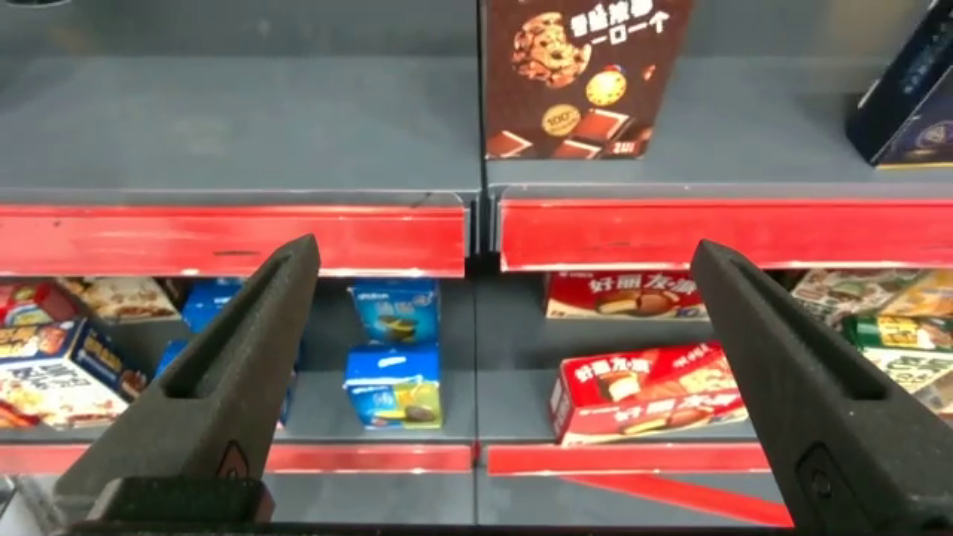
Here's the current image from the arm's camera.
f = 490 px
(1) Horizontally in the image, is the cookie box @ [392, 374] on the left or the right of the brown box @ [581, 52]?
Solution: Left
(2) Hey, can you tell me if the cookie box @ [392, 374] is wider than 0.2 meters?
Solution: No
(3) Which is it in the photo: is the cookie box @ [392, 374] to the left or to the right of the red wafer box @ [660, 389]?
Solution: Left
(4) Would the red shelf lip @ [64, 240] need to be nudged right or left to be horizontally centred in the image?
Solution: Right
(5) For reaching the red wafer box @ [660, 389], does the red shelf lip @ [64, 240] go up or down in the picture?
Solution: Down
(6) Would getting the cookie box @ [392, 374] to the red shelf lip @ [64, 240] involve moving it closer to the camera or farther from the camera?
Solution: Closer
